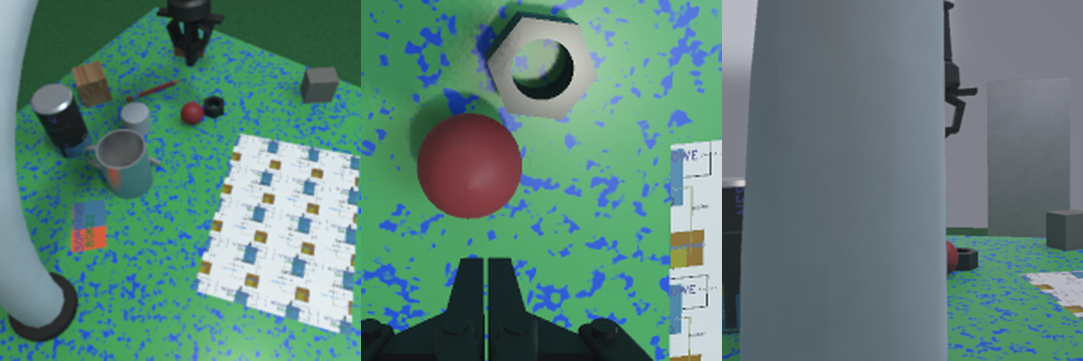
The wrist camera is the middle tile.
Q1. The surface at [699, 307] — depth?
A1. 31 centimeters.

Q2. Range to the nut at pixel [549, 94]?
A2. 25 centimeters.

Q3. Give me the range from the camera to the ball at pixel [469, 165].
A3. 23 centimeters.

